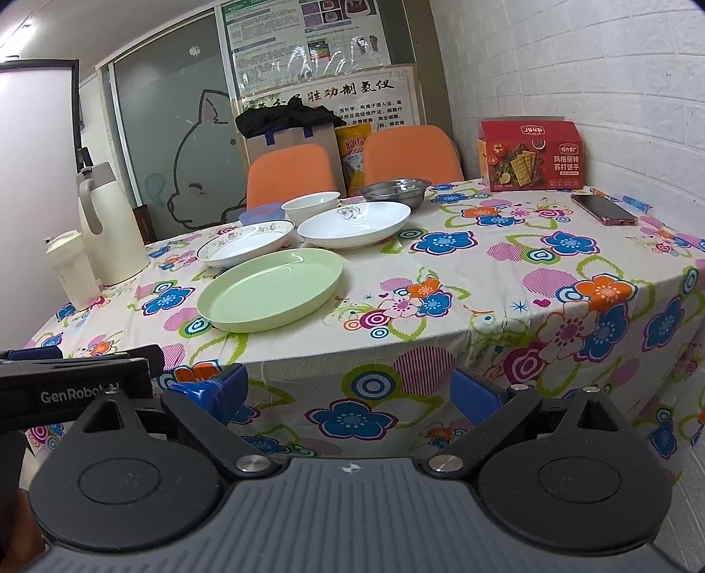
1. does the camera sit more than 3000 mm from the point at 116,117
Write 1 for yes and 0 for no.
0
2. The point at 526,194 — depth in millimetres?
580 mm
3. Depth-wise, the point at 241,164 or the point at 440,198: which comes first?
The point at 440,198
